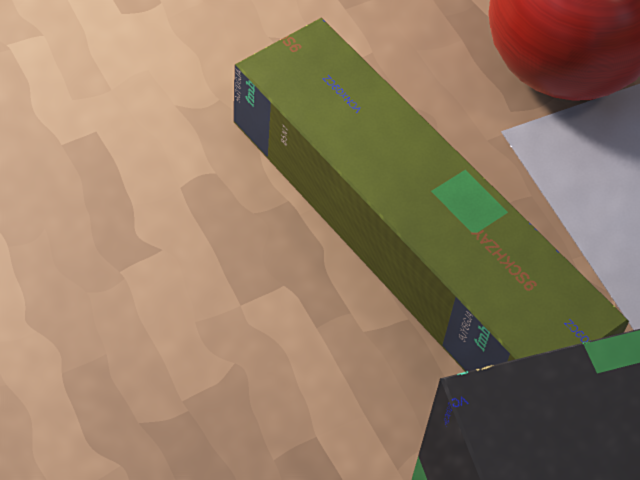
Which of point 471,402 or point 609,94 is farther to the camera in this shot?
point 609,94

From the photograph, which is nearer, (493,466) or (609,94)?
(493,466)

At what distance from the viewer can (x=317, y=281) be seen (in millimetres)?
554

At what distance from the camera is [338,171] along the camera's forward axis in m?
0.537

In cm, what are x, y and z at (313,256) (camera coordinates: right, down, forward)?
(-0.3, 0.6, 56.0)

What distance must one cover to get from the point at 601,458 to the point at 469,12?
33.1cm

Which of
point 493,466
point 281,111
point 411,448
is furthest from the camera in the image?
point 281,111

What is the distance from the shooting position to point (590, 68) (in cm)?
57.0

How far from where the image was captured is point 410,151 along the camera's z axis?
0.544 m

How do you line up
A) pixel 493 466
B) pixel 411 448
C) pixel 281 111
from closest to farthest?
1. pixel 493 466
2. pixel 411 448
3. pixel 281 111

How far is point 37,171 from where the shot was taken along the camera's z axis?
57.4 centimetres

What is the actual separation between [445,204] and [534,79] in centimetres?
8.6

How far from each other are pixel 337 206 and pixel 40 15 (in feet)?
0.554

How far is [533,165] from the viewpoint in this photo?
1.941 feet

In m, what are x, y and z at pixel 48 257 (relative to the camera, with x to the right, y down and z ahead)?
(-0.105, 0.007, 0.552)

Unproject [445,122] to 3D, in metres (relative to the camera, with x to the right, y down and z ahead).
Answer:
(0.053, -0.050, 0.602)

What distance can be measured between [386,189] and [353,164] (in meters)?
0.017

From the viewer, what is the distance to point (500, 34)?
0.585 m

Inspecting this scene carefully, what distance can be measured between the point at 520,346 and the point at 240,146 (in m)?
0.156

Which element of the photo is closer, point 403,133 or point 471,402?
point 471,402

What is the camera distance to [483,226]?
0.527m

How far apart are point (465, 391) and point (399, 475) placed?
0.163m

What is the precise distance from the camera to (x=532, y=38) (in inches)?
22.45
